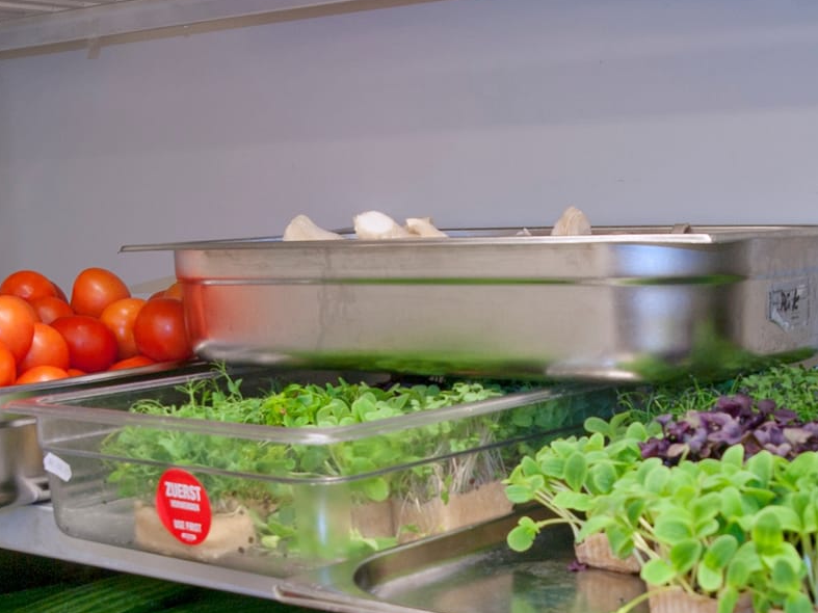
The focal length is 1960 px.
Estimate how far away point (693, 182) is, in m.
1.67
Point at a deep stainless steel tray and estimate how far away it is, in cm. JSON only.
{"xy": [525, 300], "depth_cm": 137.8}
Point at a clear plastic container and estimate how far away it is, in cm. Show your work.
Position in the image: (290, 471)
Edges: (53, 487), (614, 404)
Size in the image = √((614 − 53)² + (487 − 404)²) = 567 px
Actual size ≈ 39.5 cm
Distance = focal length × actual size ÷ size in the image = 1960 × 39.5 ÷ 567 = 136.5 cm
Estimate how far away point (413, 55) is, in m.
1.86
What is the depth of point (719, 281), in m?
1.35
